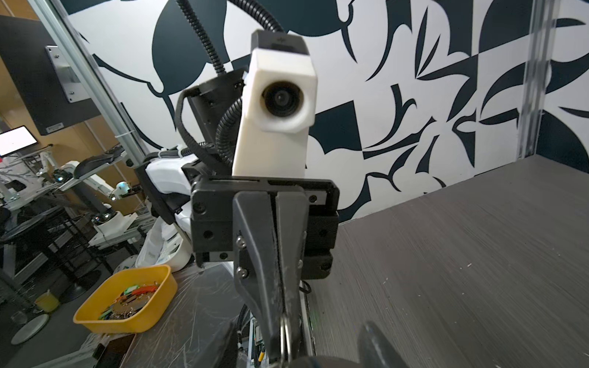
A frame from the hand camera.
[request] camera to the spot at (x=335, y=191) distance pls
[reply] Roughly 18.2 centimetres from the viewpoint.
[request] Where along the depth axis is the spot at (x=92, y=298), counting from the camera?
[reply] It's about 68.3 centimetres away.
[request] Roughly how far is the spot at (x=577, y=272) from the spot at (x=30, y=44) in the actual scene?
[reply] Estimated: 111.1 centimetres.
